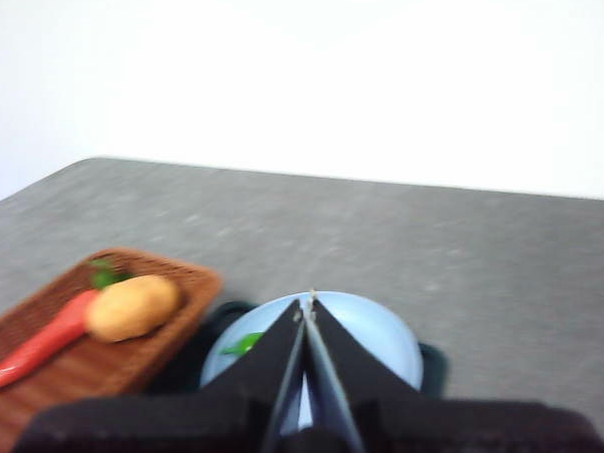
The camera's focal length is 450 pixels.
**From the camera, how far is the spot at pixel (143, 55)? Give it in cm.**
87.4 centimetres

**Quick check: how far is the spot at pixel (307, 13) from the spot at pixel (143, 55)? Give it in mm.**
355 millimetres

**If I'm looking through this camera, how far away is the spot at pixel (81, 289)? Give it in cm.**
54.5 centimetres

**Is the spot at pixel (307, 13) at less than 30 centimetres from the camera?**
No

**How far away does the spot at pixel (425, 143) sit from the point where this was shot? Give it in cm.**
74.5 centimetres

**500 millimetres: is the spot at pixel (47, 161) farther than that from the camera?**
Yes

